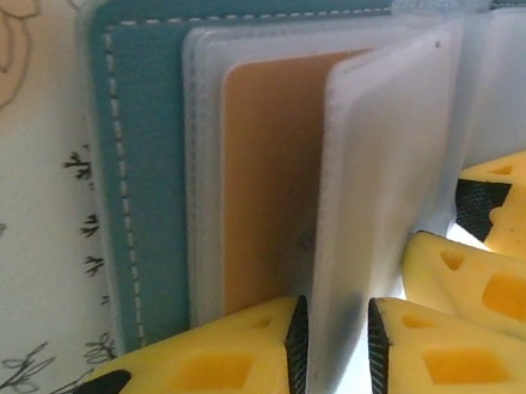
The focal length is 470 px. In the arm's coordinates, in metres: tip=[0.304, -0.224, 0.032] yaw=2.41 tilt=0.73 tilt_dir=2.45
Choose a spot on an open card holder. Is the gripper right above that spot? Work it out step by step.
Open card holder: pixel (141, 171)
Where the gripper would land: (339, 317)
Offset right in the picture ≈ -0.029 m
Offset up in the picture ≈ 0.041 m
Picture right, in the arm's axes = (cos(yaw), sin(yaw)) = (cos(2.41), sin(2.41)) = (-0.744, 0.668)
Picture up, in the arm's axes = (-sin(yaw), cos(yaw)) = (-0.668, -0.744)
Move = offset right * picture right + offset up * picture up = -0.029 * (-0.744, 0.668) + 0.041 * (-0.668, -0.744) = (-0.006, -0.050) m
Goal = tip + move = (0.304, -0.224) + (-0.006, -0.050) = (0.298, -0.274) m
Distance to move = sqrt((-0.006)^2 + (-0.050)^2) = 0.050 m
Lined up (within 0.02 m)? 0.050 >= 0.02, so no
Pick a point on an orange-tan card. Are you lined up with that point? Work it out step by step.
Orange-tan card: pixel (273, 183)
Where the gripper would land: (339, 317)
Offset right in the picture ≈ -0.010 m
Offset up in the picture ≈ 0.033 m
Picture right, in the arm's axes = (cos(yaw), sin(yaw)) = (cos(2.41), sin(2.41)) = (-0.744, 0.668)
Picture up, in the arm's axes = (-sin(yaw), cos(yaw)) = (-0.668, -0.744)
Move = offset right * picture right + offset up * picture up = -0.010 * (-0.744, 0.668) + 0.033 * (-0.668, -0.744) = (-0.015, -0.031) m
Goal = tip + move = (0.304, -0.224) + (-0.015, -0.031) = (0.289, -0.255) m
Distance to move = sqrt((-0.015)^2 + (-0.031)^2) = 0.034 m
Lined up (within 0.02 m)? 0.034 >= 0.02, so no
